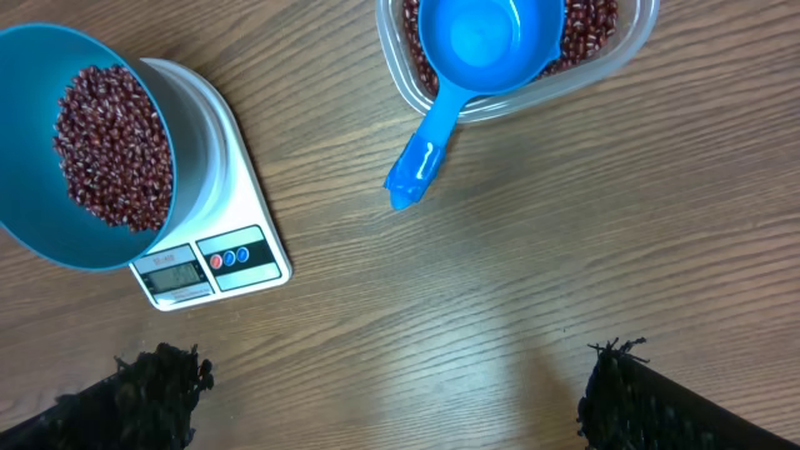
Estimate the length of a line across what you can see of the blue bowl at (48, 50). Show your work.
Real span ≈ 16.4 cm
Edge pixels: (102, 44), (102, 269)
Span in the image = 269 − 44 = 225 px
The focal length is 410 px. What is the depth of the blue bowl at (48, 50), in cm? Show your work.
Distance = focal length × real span / span in the image = 410 × 16.4 / 225 = 29.9 cm
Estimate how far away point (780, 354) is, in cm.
33.8
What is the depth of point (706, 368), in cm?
35.0
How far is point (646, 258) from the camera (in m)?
0.34
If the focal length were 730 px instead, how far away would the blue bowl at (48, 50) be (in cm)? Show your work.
Distance = focal length × real span / span in the image = 730 × 16.4 / 225 = 53.2 cm
